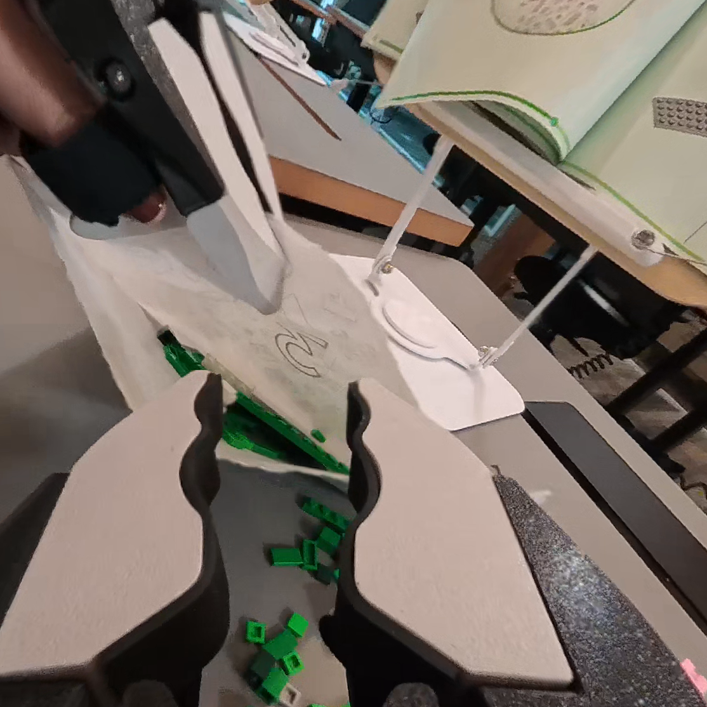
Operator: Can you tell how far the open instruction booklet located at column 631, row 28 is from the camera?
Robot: 34.8 centimetres
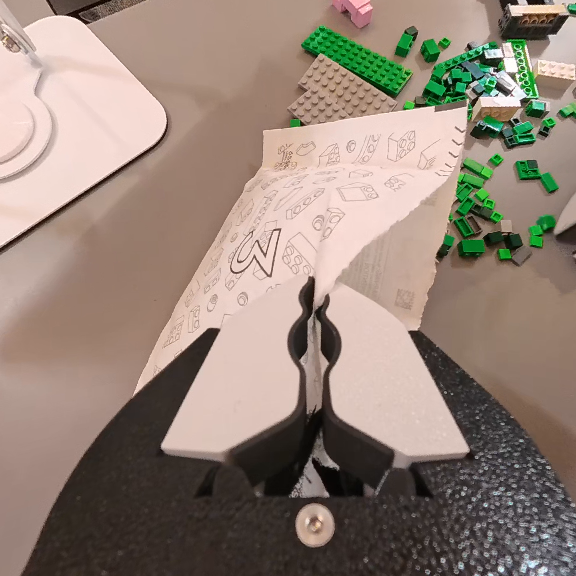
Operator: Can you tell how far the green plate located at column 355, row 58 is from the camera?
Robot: 28.6 centimetres
